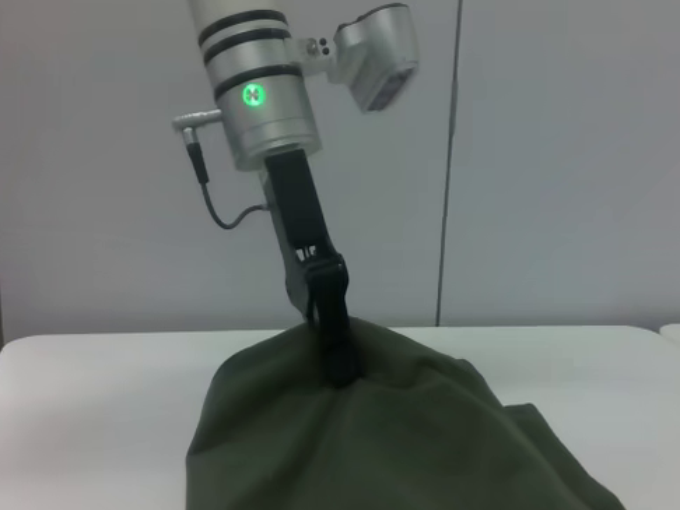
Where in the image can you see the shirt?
(372,495)

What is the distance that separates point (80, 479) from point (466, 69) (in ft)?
1.567

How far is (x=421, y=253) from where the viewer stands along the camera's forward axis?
797mm

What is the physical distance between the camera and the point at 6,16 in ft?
2.264

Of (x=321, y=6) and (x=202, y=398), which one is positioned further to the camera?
(x=321, y=6)

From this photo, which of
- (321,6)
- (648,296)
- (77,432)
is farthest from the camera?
(648,296)

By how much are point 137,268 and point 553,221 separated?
0.389 m

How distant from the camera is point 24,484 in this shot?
1.563 ft

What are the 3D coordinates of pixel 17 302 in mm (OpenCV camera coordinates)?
(-281, 42, 755)

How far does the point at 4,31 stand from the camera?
0.693m

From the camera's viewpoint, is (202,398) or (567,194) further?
(567,194)

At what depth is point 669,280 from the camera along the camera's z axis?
84.5 centimetres

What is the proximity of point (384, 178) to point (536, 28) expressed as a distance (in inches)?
7.39

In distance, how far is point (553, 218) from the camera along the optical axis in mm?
808

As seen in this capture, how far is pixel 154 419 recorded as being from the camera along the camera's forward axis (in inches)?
22.33

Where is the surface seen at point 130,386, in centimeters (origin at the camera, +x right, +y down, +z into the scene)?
(-15.2, 9.6, 62.0)

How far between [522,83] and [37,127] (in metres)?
0.420

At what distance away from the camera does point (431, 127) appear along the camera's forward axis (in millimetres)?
767
